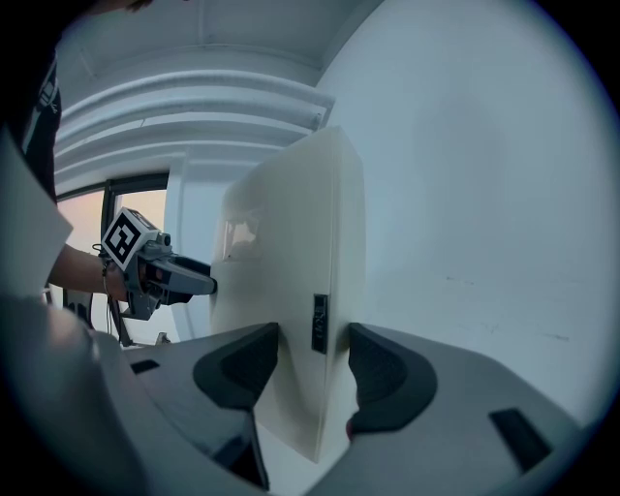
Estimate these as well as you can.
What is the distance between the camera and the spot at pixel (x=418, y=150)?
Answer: 315 mm
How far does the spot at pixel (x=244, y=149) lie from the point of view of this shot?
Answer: 983 mm
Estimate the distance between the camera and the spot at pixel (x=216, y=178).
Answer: 927 mm
